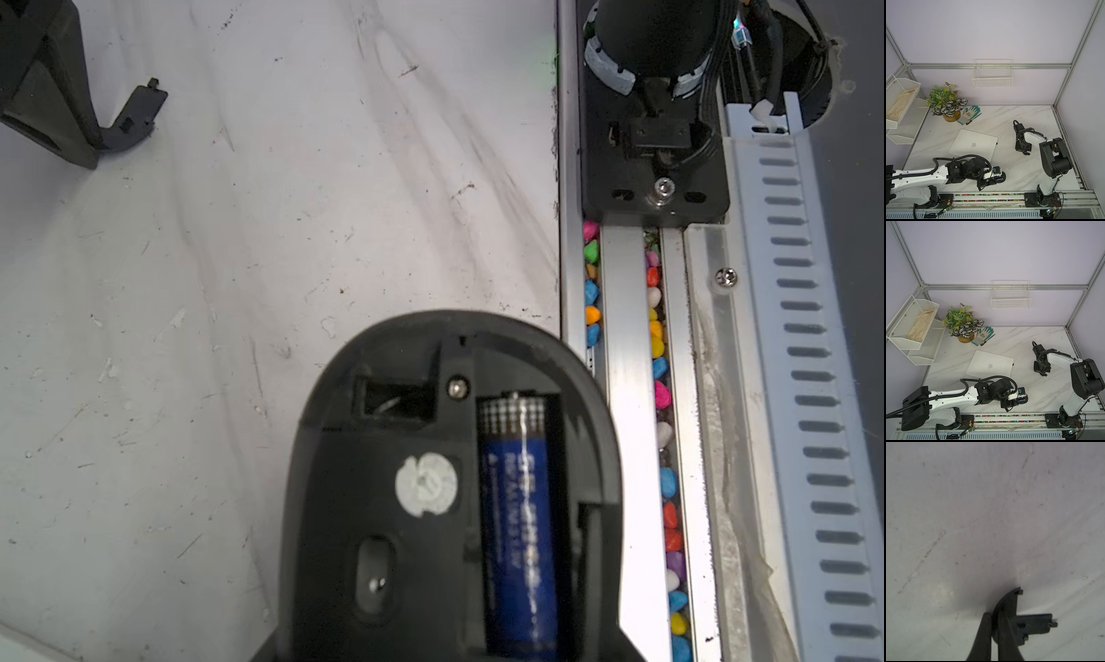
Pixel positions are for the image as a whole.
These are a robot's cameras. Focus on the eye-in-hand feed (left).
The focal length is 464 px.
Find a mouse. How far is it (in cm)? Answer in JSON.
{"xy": [443, 495], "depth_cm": 7.7}
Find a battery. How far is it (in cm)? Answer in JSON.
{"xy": [518, 525], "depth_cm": 7.8}
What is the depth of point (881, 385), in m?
0.21
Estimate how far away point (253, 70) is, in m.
0.27
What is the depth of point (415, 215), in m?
0.24
